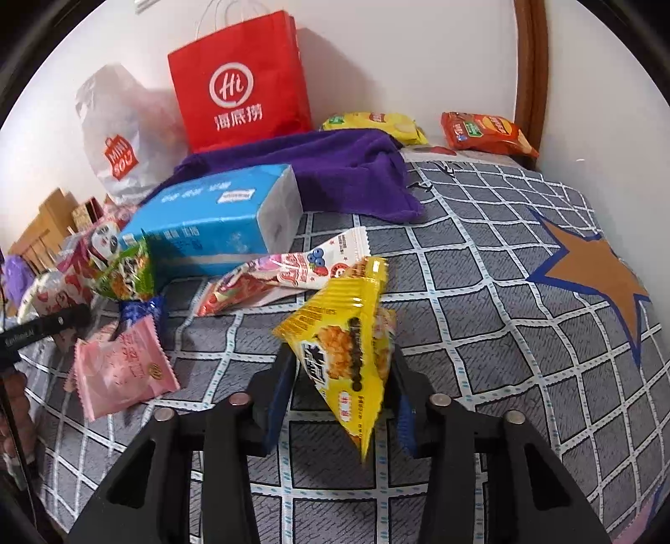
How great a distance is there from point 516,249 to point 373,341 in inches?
6.75

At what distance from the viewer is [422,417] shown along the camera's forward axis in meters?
0.07

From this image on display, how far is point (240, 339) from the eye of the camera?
0.492 ft

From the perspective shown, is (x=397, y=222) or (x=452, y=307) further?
(x=397, y=222)

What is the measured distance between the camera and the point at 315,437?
0.10m

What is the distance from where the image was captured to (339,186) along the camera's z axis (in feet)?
0.73

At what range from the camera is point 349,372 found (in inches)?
3.13

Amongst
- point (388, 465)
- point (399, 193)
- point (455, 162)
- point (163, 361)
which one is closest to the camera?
point (388, 465)

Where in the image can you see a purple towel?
(335, 168)

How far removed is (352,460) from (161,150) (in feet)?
1.83

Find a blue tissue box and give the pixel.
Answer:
(218, 218)

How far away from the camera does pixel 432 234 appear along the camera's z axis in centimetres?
19.7

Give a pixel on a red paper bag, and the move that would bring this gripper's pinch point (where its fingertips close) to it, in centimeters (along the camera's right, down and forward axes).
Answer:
(243, 84), offset (-16.2, -37.0, 18.0)

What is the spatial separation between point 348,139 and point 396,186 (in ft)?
0.65

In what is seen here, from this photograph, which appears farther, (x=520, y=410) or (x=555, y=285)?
(x=555, y=285)

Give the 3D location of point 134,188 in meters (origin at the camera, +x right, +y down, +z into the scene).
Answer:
(-0.440, -0.205, 0.391)

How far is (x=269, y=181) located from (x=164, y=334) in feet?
0.45

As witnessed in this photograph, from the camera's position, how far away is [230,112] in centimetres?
34.7

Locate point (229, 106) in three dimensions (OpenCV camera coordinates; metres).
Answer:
(-0.192, -0.310, 0.337)

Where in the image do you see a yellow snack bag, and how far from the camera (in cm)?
[348,335], 7.8 cm

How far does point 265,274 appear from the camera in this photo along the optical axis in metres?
0.15

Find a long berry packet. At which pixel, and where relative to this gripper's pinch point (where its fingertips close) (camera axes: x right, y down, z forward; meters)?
(289, 272), offset (-0.032, -0.044, 0.025)
